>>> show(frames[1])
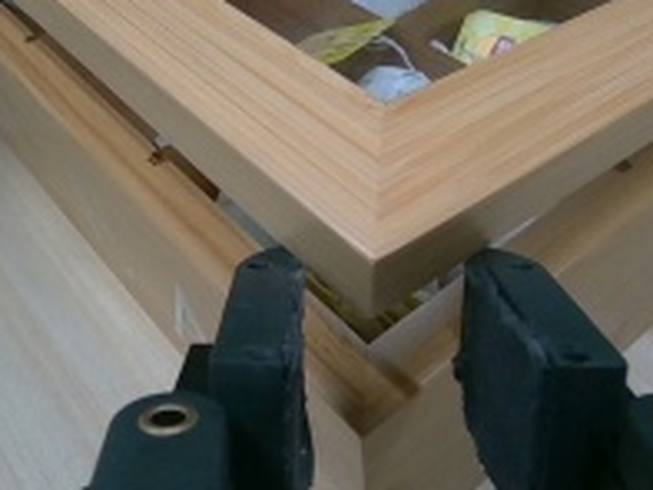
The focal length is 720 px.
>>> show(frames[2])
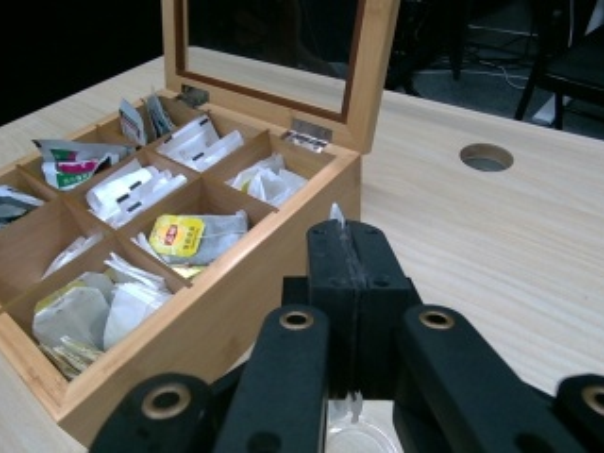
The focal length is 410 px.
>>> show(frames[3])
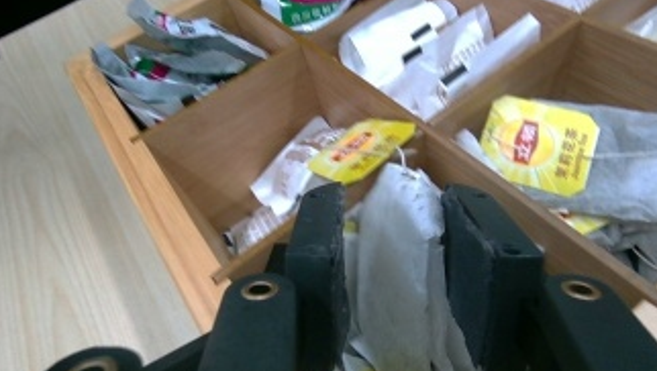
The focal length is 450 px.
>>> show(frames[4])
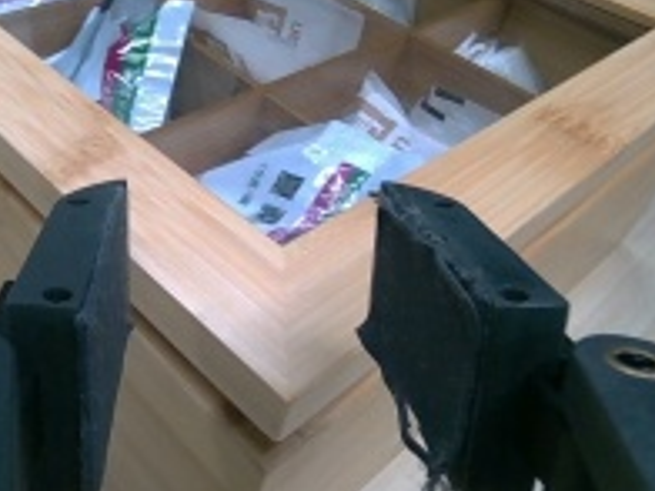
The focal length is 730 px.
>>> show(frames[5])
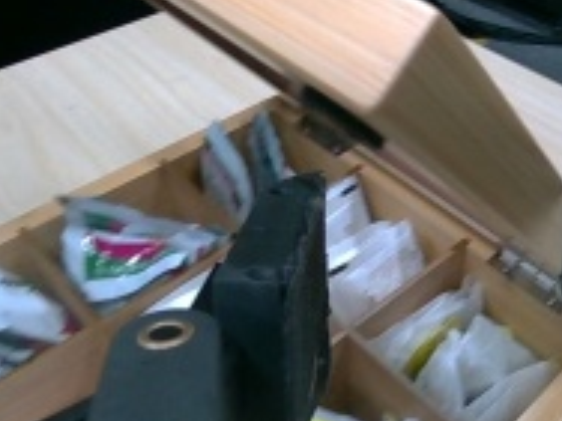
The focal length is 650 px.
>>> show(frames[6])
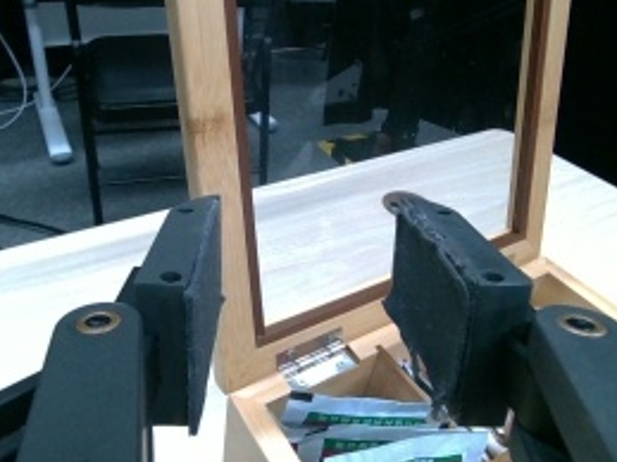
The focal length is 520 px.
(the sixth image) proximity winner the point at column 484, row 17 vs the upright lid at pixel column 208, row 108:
the upright lid at pixel column 208, row 108
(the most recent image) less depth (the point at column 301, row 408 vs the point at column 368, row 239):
the point at column 301, row 408
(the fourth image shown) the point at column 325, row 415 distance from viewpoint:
12.2 cm
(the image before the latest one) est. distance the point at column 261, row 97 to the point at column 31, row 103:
17.2 cm
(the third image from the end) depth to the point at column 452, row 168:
16.2 cm
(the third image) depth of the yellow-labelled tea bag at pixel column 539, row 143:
13.0 cm
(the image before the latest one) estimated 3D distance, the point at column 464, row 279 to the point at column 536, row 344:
4.2 cm
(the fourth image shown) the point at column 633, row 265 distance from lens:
30.8 cm
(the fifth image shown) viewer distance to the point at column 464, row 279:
28.5 cm
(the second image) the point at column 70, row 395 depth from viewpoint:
17.4 cm
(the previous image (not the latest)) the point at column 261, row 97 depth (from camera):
50.3 cm
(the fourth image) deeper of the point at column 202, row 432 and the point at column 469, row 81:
the point at column 469, row 81
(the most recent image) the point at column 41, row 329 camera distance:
33.0 cm
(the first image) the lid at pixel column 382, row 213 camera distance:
8.7 cm
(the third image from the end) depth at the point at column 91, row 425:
7.7 cm
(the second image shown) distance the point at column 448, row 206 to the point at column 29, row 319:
31.0 cm
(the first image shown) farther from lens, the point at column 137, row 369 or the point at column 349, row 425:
the point at column 137, row 369
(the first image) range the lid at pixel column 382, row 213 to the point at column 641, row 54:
6.5 cm
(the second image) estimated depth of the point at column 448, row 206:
35.2 cm
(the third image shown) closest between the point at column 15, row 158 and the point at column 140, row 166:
the point at column 140, row 166
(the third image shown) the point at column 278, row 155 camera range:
19.7 cm
